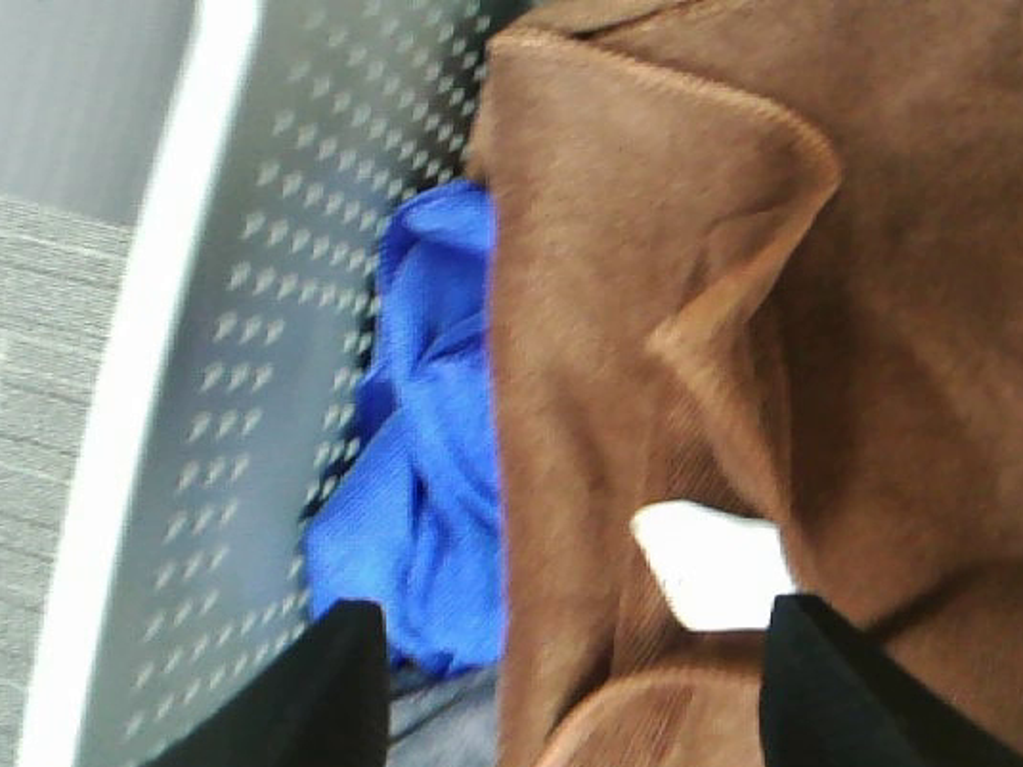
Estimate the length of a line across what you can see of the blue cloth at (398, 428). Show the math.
Physical size ≈ 12.3 cm
Endpoints: (395, 208), (403, 663)
Size in pixels = sqrt((403 - 395)^2 + (663 - 208)^2) = 455 px
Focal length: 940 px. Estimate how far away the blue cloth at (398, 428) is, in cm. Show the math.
Distance from the camera = focal length * physical size / size in pixels = 940 * 12.3 / 455 = 25.4 cm
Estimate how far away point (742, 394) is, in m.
0.152
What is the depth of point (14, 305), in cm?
122.5
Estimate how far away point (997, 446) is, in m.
0.222
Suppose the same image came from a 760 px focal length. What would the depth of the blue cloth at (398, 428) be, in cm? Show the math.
Distance from the camera = focal length * physical size / size in pixels = 760 * 12.3 / 455 = 20.5 cm
